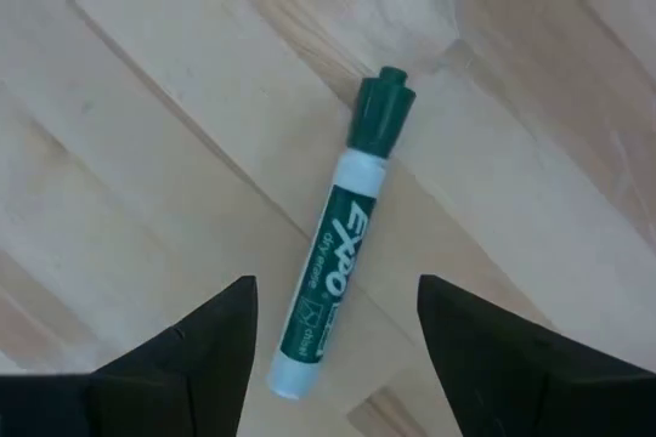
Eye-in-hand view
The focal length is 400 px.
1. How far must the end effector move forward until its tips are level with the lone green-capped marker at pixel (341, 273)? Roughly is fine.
Around 0.03 m to go.
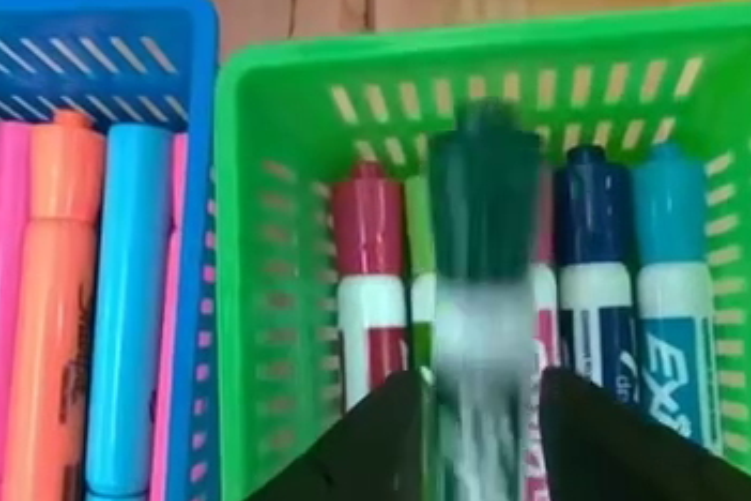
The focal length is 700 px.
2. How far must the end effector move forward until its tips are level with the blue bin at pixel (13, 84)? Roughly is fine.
Around 0.08 m to go.
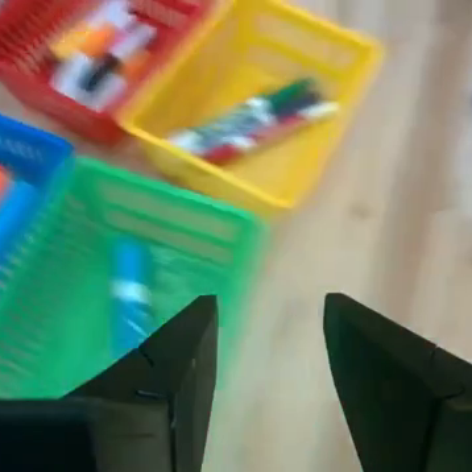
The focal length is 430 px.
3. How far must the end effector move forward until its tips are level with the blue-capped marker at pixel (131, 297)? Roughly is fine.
Around 0.12 m to go.
